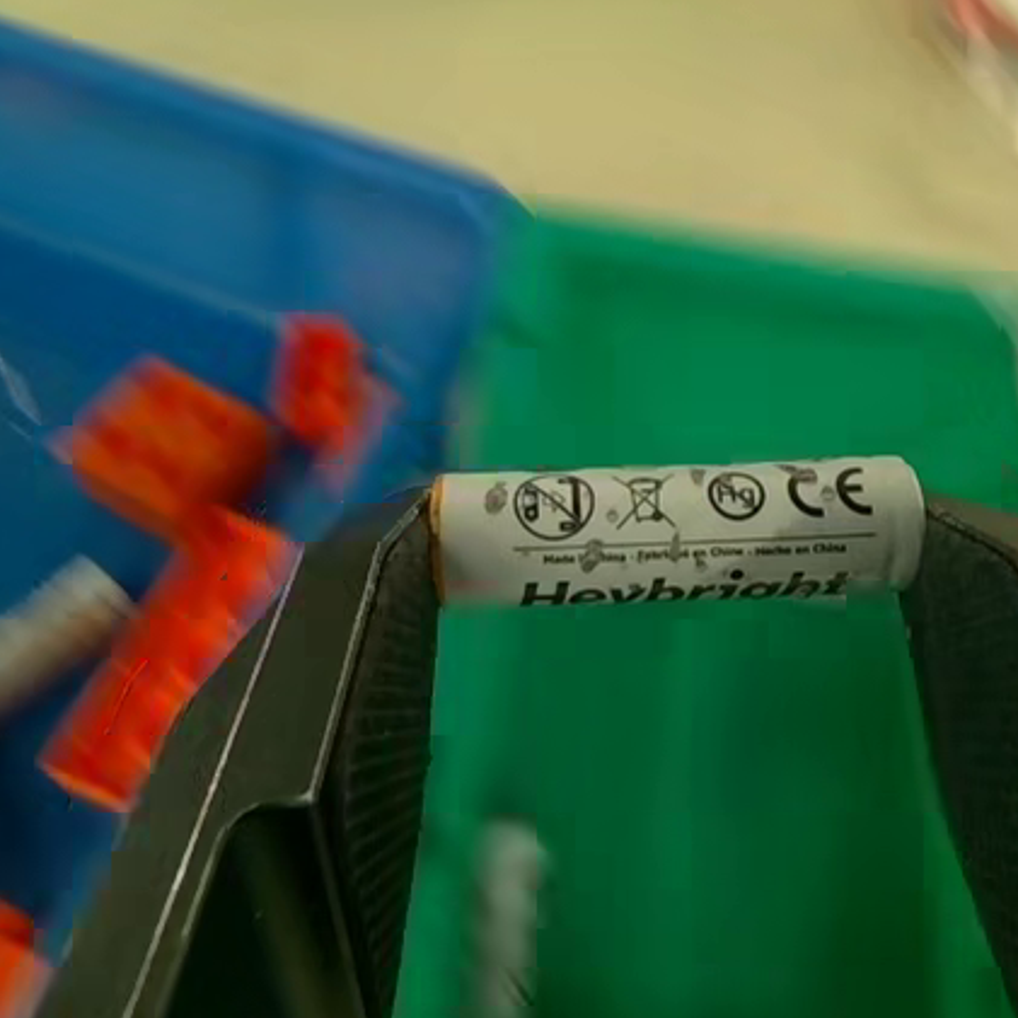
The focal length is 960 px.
Which way, left or right, should the white-labelled battery be dragged across the image to reach the pale cylinder?
Left.
Relative to the photo, should the pale cylinder be pushed down or up so it arrives at the white-labelled battery?
Up.
Compared with the white-labelled battery, is the pale cylinder closer to the camera or farther from it?
Farther.
